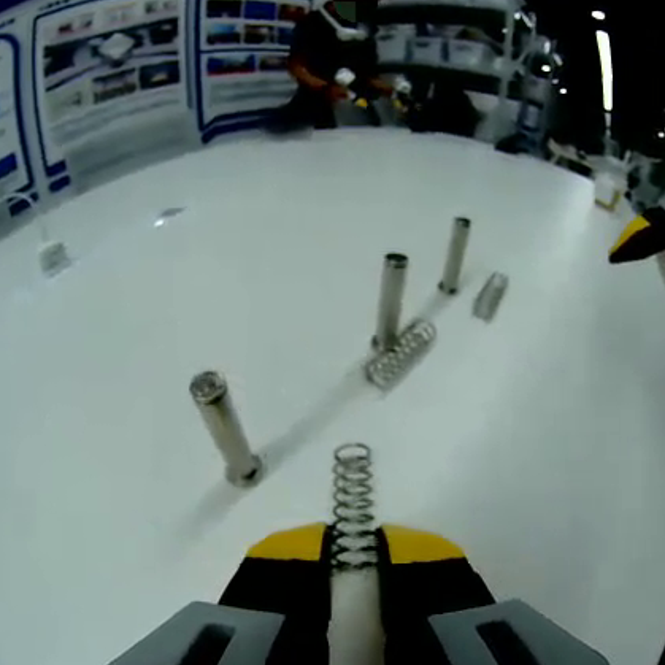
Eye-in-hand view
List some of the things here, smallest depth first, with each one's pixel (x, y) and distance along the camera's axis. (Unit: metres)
1. metal cylindrical pin: [210, 392], 0.094 m
2. metal cylindrical pin: [394, 273], 0.155 m
3. metal cylindrical pin: [448, 283], 0.234 m

